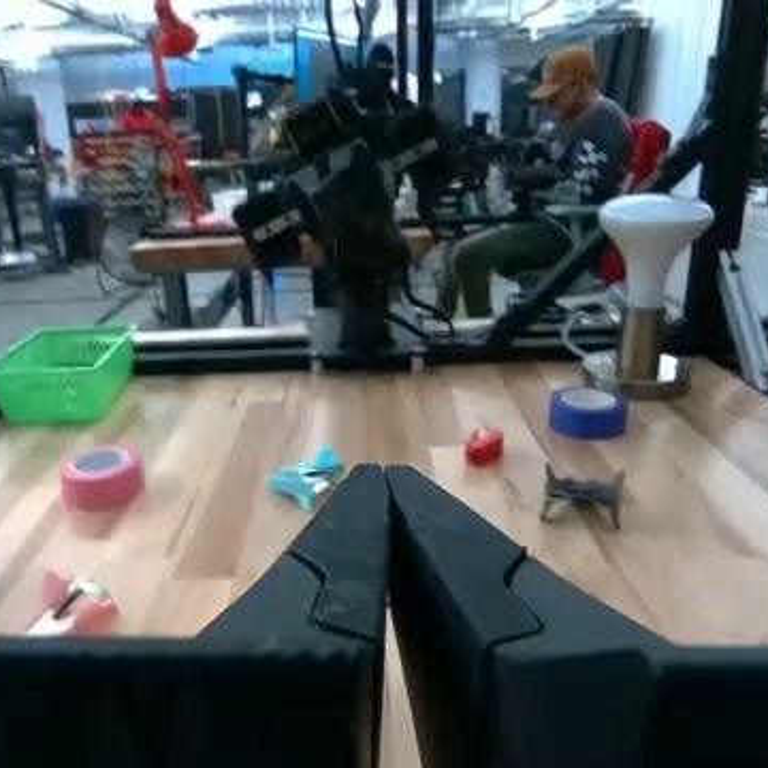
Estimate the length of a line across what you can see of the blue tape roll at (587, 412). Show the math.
Physical span ≈ 6.2 cm
Endpoints: (551, 412), (628, 412)
Apparent span = 628 - 551 = 77 px
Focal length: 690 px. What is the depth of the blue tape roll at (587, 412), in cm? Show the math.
Depth = focal length × physical span / apparent span = 690 × 6.2 / 77 = 55.6 cm
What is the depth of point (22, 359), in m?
0.723
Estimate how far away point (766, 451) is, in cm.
54.5
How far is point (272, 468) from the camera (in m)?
0.556
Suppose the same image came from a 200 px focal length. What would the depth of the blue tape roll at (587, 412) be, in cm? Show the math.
Depth = focal length × physical span / apparent span = 200 × 6.2 / 77 = 16.1 cm
